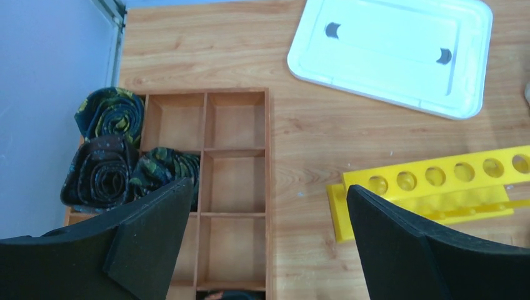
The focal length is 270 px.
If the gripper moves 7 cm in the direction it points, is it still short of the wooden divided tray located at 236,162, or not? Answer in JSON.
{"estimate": true}
